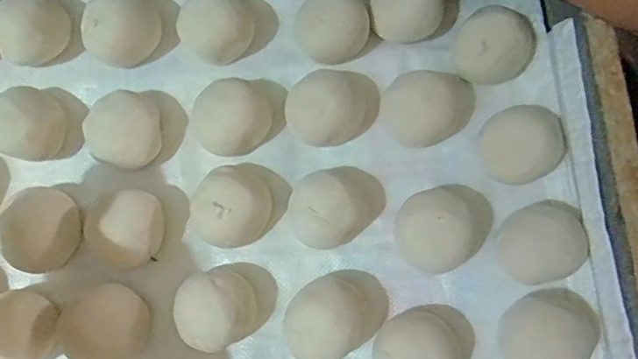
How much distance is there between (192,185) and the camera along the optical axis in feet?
1.28

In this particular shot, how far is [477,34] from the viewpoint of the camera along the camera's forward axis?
1.188ft

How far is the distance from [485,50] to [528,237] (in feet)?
0.43

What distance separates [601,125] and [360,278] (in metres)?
0.19

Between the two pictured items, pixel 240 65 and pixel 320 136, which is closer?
pixel 320 136

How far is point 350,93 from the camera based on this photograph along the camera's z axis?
0.37 metres

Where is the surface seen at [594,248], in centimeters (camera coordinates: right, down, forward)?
(18.2, 4.5, 34.1)

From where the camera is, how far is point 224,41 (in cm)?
37.9

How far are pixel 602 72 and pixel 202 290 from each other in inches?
11.82

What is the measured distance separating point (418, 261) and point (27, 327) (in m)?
0.26

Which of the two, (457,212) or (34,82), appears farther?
(34,82)

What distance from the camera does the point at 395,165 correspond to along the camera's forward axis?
38.9 cm

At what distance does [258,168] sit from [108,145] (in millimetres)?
106

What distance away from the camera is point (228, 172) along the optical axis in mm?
355

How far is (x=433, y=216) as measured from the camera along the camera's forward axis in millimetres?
337

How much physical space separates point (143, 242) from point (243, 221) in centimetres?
7.1

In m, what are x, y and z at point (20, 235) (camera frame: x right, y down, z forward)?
(-0.202, 0.038, 0.350)

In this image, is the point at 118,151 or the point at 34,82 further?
the point at 34,82

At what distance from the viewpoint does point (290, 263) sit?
0.38 m

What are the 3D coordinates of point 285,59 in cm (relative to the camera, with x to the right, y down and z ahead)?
(-2.6, -9.4, 40.6)

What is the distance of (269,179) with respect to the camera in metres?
0.39
